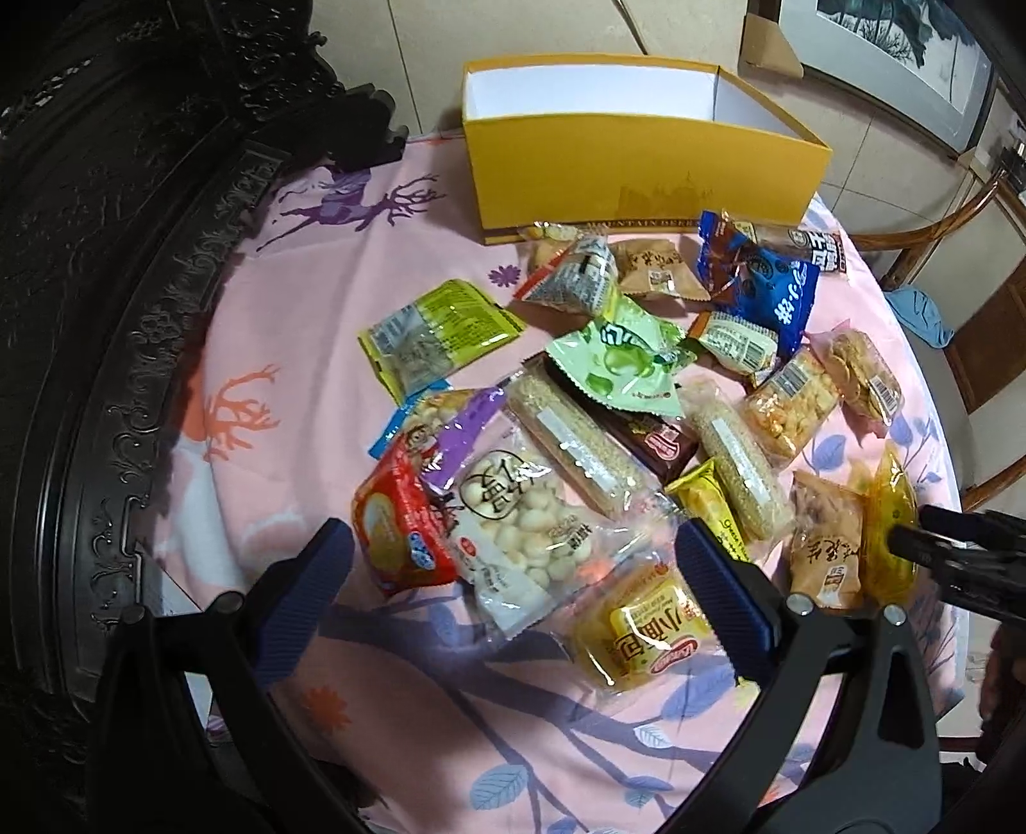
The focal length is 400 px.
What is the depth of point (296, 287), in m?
0.336
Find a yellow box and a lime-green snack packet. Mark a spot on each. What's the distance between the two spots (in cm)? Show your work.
Yellow box: at (639, 143), depth ≈ 23.4 cm
Lime-green snack packet: at (454, 323), depth ≈ 27.2 cm
Difference in the image plane ≈ 19.2 cm
Depth difference = 27.2 − 23.4 = 3.8 cm
Total distance = √(difference in the image plane² + depth difference²) = √(19.2² + 3.8²) = 19.6 cm
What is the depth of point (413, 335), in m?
0.272
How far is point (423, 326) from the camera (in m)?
0.274
